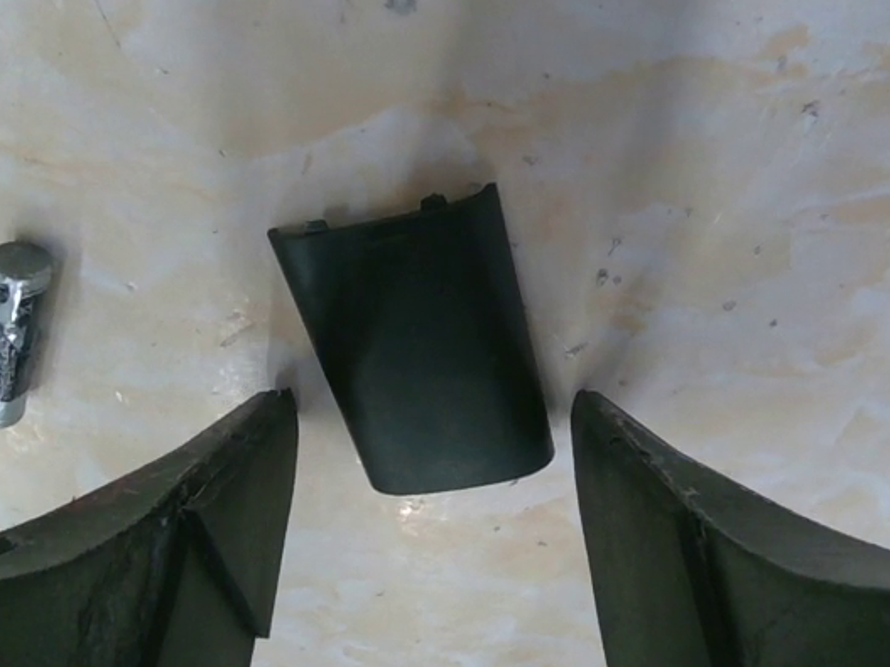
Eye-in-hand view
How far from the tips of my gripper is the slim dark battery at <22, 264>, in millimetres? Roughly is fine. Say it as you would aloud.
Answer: Seventy-eight millimetres
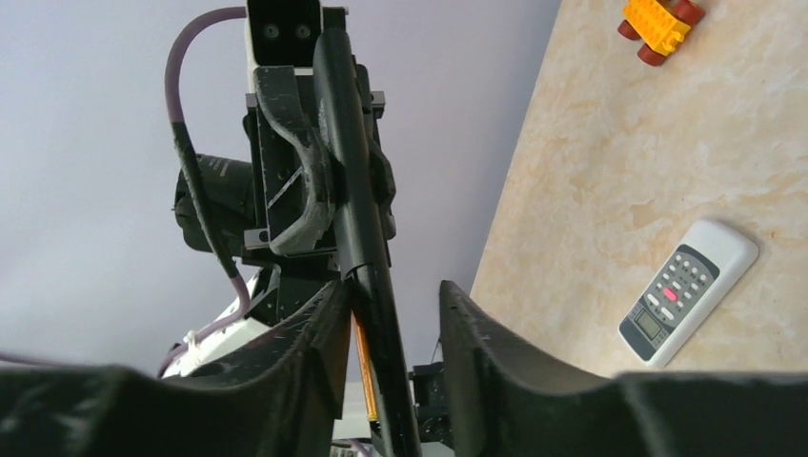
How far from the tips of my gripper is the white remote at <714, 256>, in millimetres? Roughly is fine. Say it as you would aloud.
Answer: Three hundred four millimetres
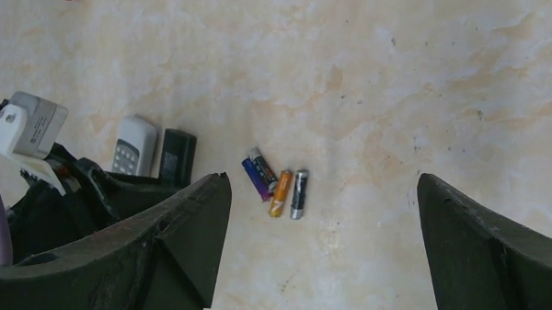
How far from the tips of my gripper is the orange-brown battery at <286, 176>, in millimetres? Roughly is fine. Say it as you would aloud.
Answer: Two hundred five millimetres
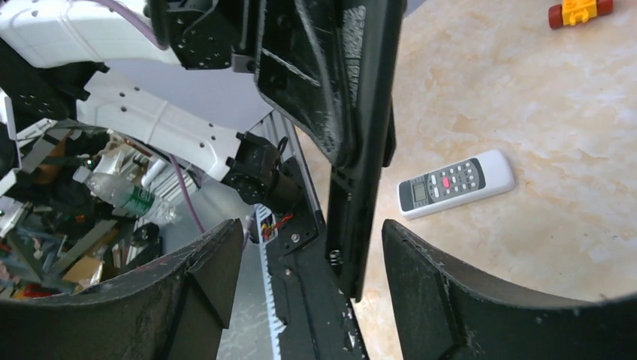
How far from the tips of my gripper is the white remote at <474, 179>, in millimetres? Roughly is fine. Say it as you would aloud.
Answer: Two hundred ninety millimetres
